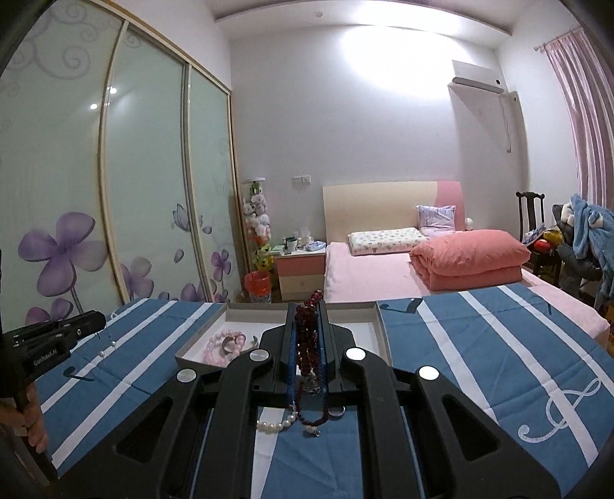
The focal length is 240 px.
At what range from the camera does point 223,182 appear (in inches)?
81.13

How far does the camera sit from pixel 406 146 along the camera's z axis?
2050 mm

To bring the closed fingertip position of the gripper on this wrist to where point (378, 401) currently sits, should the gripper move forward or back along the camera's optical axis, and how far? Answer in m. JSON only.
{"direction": "back", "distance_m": 0.078}

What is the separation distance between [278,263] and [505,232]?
71.39 inches

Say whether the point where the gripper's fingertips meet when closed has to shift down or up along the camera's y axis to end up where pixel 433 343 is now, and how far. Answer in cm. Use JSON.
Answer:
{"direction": "down", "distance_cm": 11.9}

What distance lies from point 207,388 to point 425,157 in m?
2.522

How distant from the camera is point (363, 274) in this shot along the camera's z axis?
1.477m

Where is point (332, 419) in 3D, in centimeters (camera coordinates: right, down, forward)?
(2.9, 19.8, 22.3)

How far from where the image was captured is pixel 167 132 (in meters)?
1.239

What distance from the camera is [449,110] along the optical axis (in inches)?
73.90

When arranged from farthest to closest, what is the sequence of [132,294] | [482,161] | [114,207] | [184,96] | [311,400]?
[482,161] → [184,96] → [132,294] → [114,207] → [311,400]

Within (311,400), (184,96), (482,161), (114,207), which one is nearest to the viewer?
(311,400)

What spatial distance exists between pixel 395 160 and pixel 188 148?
1846 mm

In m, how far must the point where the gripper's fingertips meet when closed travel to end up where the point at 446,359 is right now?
0.289

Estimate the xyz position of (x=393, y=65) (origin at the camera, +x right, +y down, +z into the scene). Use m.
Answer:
(0.931, -1.970, 1.841)

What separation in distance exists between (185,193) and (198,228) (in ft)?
0.923

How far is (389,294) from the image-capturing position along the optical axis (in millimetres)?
1175

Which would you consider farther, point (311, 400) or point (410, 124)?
point (410, 124)

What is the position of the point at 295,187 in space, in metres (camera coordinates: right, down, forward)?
(-0.115, -0.610, 2.281)

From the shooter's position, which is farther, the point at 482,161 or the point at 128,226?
the point at 482,161

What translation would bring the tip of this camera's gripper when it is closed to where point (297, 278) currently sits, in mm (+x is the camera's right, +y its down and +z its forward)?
(-81, 228, 1982)

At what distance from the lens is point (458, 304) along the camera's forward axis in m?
0.429

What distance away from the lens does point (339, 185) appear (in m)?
2.189

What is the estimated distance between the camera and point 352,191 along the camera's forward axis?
7.126 feet

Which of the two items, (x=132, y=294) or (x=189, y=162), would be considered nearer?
(x=132, y=294)

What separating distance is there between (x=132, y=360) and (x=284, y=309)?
33.3cm

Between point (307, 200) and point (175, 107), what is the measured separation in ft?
4.872
